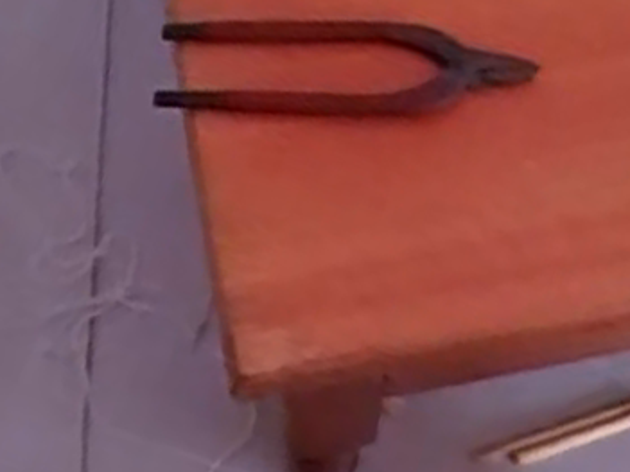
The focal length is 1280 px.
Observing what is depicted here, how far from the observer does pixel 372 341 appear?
0.49 metres

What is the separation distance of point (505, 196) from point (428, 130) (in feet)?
0.15

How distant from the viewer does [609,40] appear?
563 millimetres

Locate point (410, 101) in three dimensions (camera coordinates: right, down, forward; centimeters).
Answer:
(4.1, -5.7, 54.5)

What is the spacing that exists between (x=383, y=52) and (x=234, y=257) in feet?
0.38

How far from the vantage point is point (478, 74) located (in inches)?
21.33

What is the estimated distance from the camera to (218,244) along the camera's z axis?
0.51m

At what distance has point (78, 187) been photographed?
2.690 feet

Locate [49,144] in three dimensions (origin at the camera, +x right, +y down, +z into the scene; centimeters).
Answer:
(-16.9, -5.8, 83.7)

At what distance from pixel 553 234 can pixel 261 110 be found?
0.13 meters

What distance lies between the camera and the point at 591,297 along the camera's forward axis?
0.50m

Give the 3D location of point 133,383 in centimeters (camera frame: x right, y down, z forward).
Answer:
(-10.4, 8.5, 74.9)

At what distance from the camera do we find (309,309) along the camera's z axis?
0.50 meters

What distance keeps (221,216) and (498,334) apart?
119 millimetres

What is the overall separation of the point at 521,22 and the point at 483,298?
0.488 ft

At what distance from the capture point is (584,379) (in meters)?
0.73

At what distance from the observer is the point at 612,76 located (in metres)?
0.56
